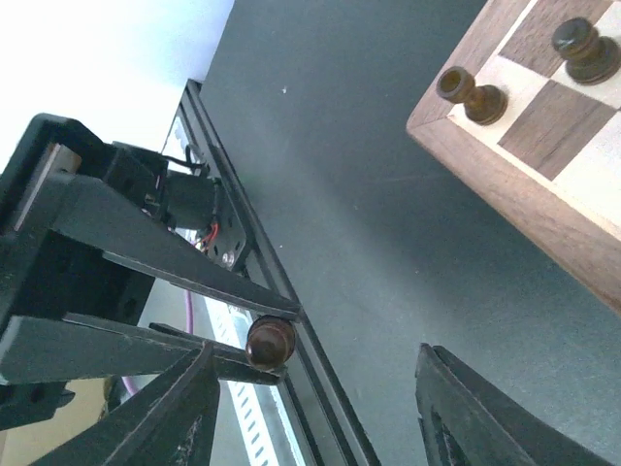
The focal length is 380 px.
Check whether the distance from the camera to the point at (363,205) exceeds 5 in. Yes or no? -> yes
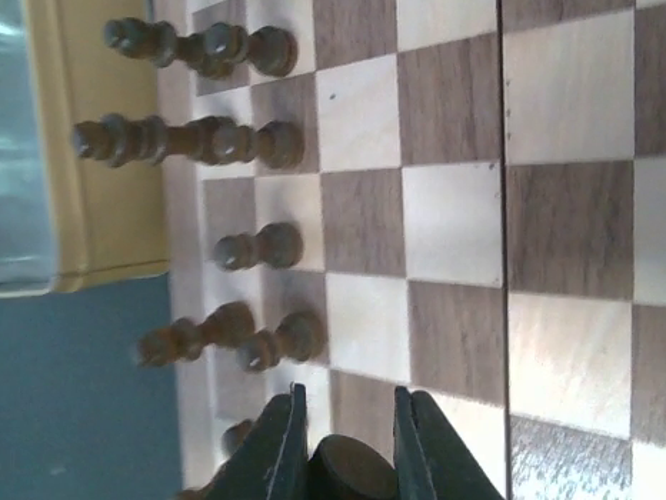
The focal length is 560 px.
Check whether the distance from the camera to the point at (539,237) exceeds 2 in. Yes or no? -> yes
